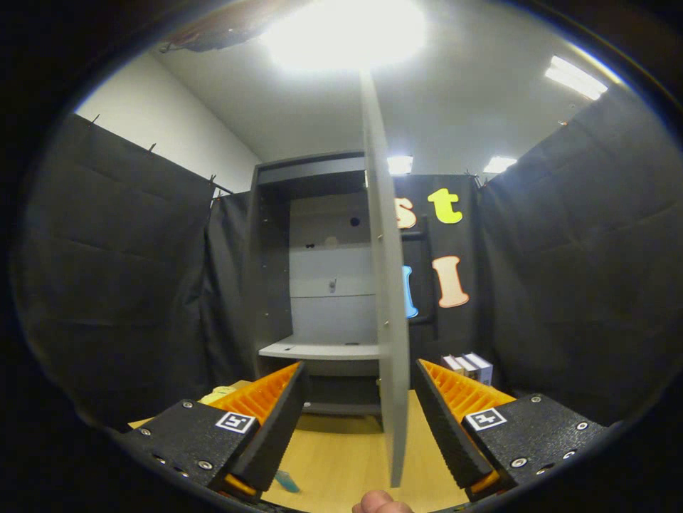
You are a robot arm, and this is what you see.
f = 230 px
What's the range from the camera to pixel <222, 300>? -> I'd say 1.13 meters.
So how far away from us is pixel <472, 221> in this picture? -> Somewhere near 1.17 meters.
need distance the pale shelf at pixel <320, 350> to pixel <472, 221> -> 1.13 meters or so.
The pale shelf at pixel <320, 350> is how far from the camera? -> Close to 0.58 meters.
